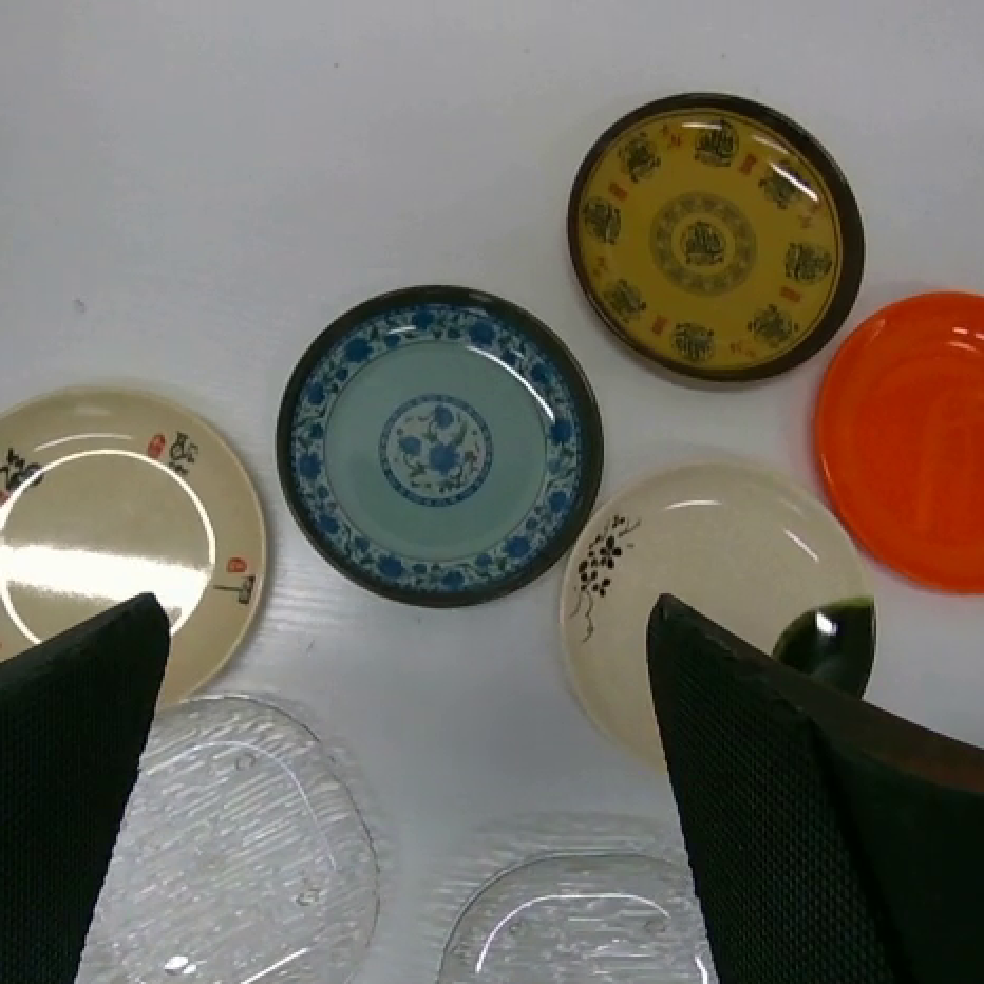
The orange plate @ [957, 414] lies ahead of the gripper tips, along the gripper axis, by 0.223m.
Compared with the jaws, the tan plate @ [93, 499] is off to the left.
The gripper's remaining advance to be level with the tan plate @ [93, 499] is 0.163m.
